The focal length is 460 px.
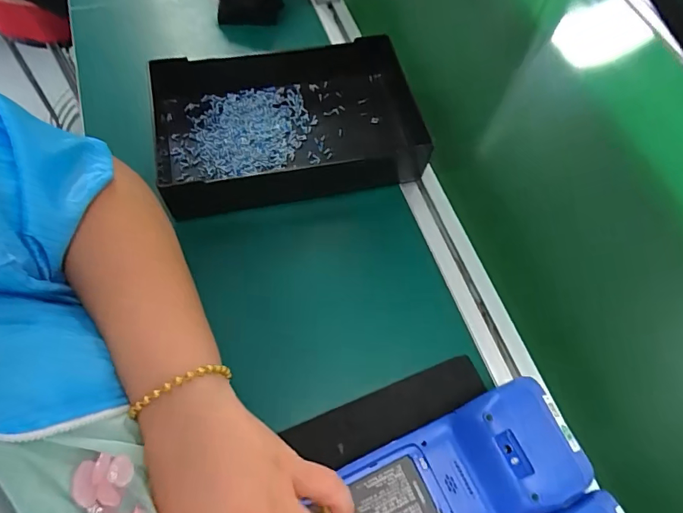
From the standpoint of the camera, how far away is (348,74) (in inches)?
20.27

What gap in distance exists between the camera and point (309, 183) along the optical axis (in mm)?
430

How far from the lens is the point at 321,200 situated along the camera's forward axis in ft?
1.464

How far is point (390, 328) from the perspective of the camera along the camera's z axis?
0.499 m

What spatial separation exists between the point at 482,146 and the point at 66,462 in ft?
3.437

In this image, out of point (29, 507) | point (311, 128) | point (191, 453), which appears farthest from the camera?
point (311, 128)

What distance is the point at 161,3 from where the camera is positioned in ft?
1.978

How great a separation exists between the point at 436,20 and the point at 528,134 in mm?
342

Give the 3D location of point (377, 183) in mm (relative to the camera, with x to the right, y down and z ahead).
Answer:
(36, -73, 460)

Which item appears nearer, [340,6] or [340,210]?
[340,210]

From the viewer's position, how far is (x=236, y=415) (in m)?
0.299

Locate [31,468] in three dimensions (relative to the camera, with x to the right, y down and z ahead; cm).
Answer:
(-15.3, 10.5, 22.9)

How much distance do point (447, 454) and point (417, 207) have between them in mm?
240

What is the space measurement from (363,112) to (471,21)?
47.6cm

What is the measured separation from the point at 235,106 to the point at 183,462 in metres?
0.358

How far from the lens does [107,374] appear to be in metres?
0.292

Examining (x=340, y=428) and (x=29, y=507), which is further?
(x=340, y=428)

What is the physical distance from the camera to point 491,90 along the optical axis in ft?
3.386

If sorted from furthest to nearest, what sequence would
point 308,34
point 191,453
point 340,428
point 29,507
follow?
1. point 308,34
2. point 340,428
3. point 191,453
4. point 29,507

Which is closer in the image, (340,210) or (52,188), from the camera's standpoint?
(52,188)

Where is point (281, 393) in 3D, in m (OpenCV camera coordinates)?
(-0.068, 0.155, 0.524)

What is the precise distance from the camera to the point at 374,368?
0.513m

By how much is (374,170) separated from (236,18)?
29.6cm
